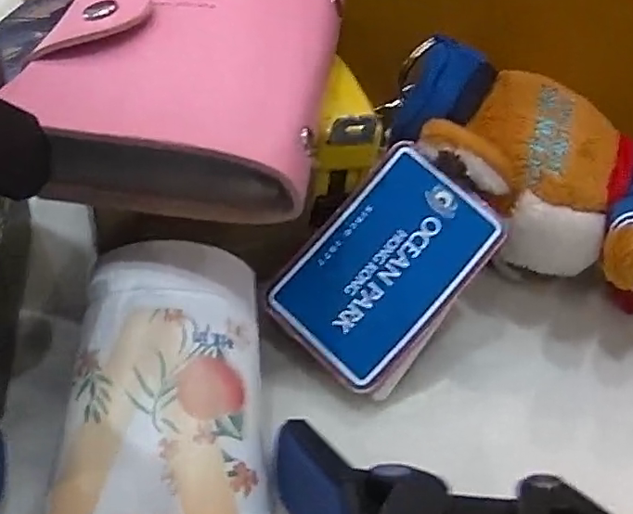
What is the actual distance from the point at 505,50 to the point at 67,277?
0.519 ft

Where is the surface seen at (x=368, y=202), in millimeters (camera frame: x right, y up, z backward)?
(14, 14, -186)

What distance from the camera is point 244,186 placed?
0.472ft

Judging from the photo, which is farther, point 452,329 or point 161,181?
point 452,329

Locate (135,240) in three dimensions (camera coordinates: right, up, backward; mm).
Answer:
(-44, 4, -167)

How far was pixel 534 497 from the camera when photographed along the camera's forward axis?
0.090 metres

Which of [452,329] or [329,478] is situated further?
[452,329]

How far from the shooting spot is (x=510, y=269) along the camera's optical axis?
0.701 ft

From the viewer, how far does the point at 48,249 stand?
198 mm

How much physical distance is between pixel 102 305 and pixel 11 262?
0.097 ft

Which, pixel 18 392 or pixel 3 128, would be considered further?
pixel 18 392

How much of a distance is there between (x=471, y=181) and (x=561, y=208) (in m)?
0.026

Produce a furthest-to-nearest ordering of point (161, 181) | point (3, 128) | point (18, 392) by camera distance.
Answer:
point (18, 392), point (161, 181), point (3, 128)

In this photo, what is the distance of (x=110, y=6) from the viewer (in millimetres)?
168

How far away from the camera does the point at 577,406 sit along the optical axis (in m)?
0.188

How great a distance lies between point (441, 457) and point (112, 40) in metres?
0.134

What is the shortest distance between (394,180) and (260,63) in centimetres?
5.0

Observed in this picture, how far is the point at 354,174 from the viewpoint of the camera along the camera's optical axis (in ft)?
0.622

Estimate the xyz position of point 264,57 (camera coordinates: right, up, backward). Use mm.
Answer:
(-11, 47, -161)

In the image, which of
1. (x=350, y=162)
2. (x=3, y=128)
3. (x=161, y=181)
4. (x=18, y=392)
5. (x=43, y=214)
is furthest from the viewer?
(x=43, y=214)

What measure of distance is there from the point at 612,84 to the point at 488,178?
73mm

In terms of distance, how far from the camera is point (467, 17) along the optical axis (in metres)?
0.218

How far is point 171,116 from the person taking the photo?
143 millimetres
